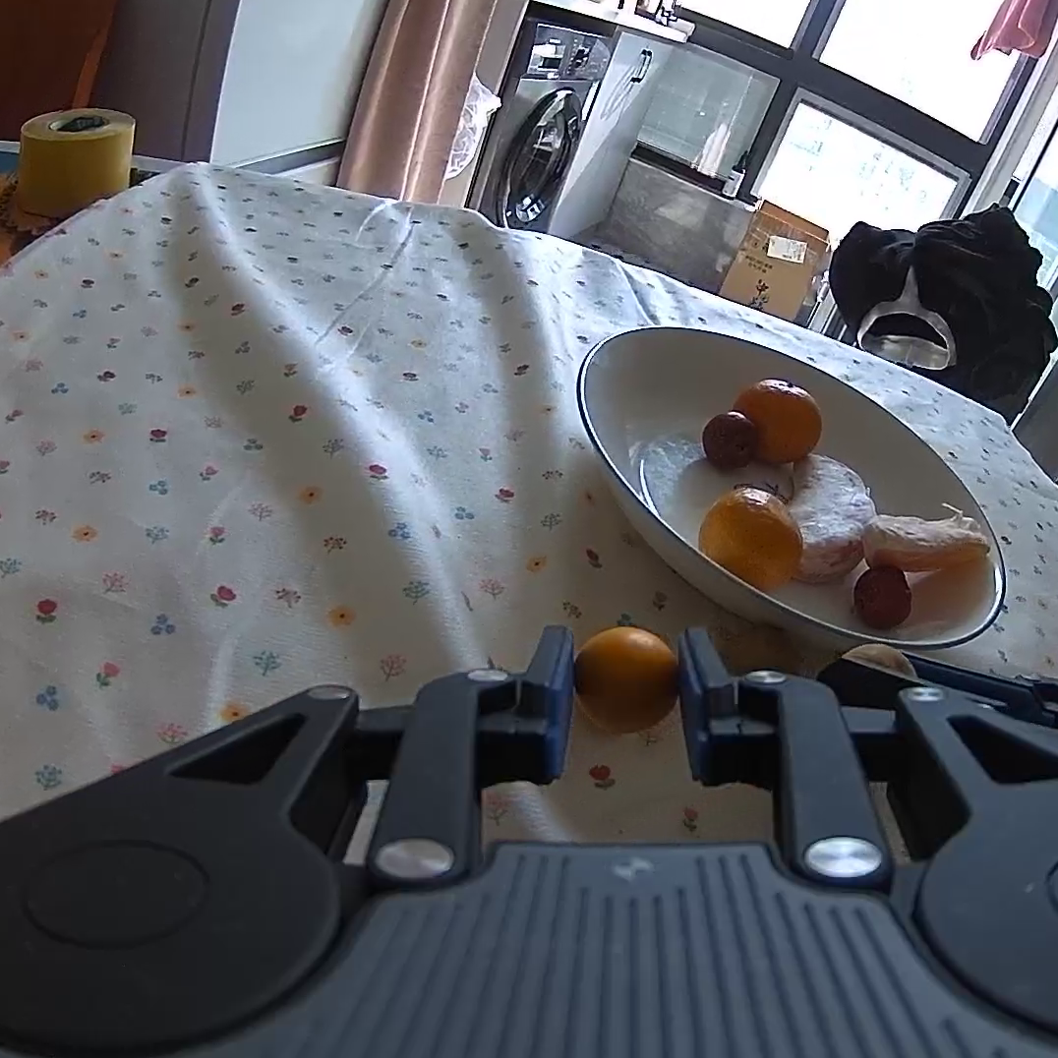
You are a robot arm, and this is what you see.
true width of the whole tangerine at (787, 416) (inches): 1.3
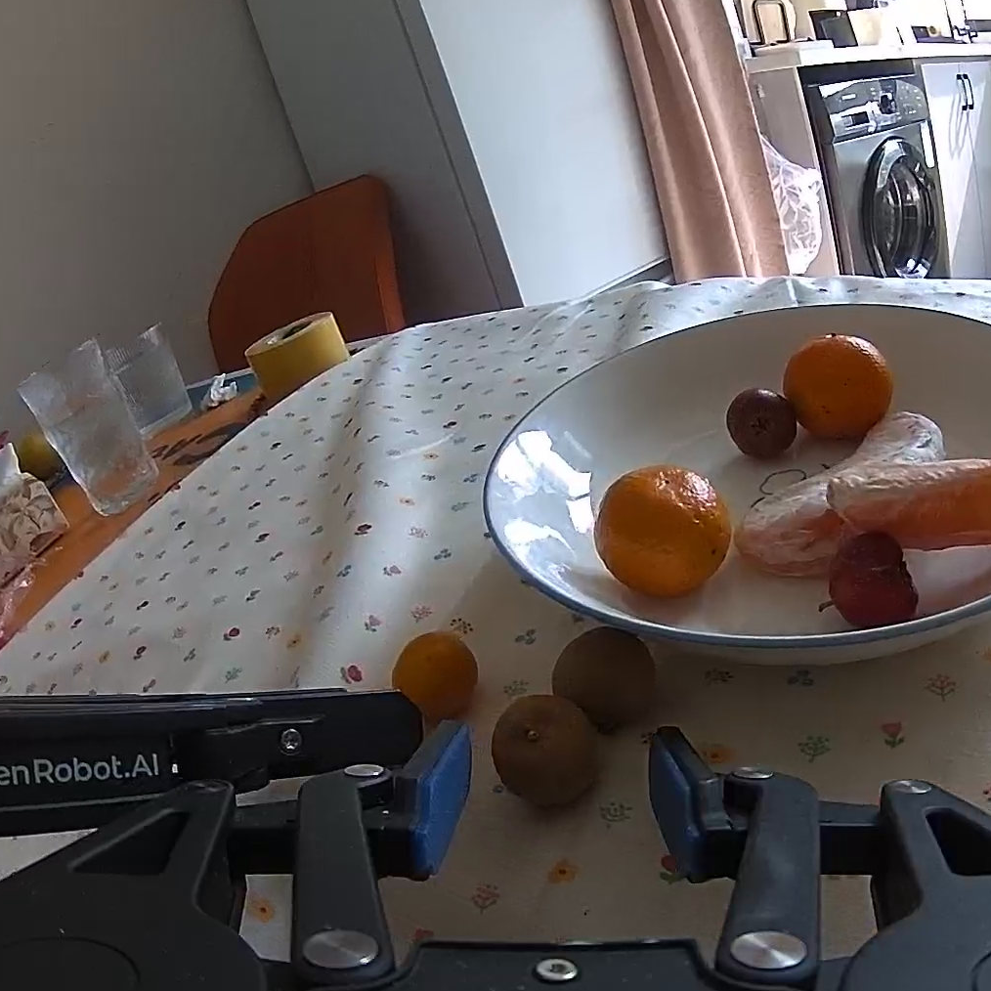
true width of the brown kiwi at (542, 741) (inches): 1.0
